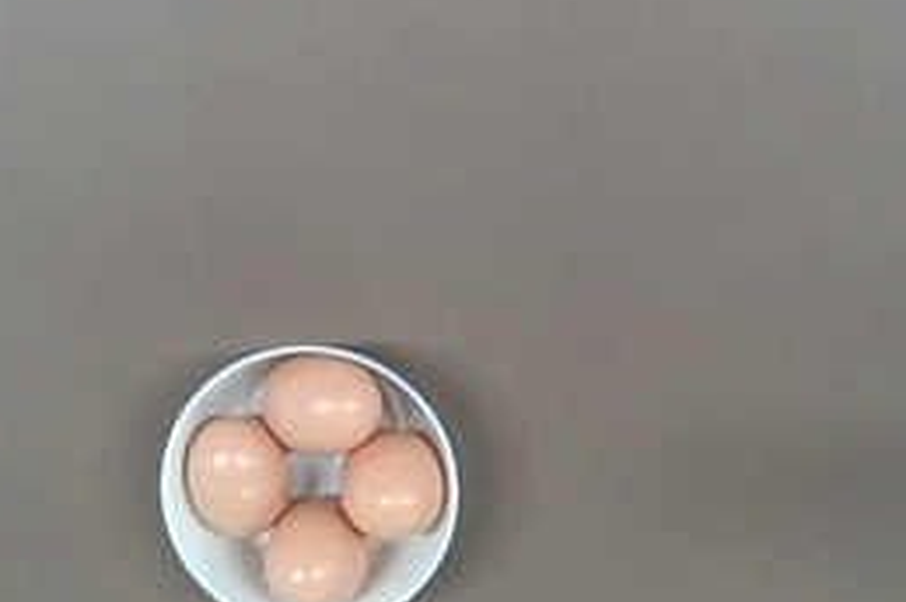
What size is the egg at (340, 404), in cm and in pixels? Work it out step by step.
Actual size ≈ 4.8 cm
Edges: (264, 404), (383, 404)
Size in the image = 383 - 264 = 119 px
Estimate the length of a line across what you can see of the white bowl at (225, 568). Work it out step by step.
Actual size ≈ 12.0 cm
Edges: (162, 491), (459, 491)
Size in the image = 459 - 162 = 297 px
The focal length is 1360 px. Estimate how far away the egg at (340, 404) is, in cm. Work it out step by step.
Depth = focal length * actual size / size in the image = 1360 * 4.8 / 119 = 54.9 cm
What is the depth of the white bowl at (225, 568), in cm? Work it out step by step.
Depth = focal length * actual size / size in the image = 1360 * 12.0 / 297 = 54.9 cm
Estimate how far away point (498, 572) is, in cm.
59.0
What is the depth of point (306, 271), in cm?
57.9
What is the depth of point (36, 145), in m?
0.58
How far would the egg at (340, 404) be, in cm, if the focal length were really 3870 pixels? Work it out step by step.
Depth = focal length * actual size / size in the image = 3870 * 4.8 / 119 = 156.1 cm
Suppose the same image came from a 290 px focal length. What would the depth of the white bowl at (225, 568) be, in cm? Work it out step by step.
Depth = focal length * actual size / size in the image = 290 * 12.0 / 297 = 11.7 cm
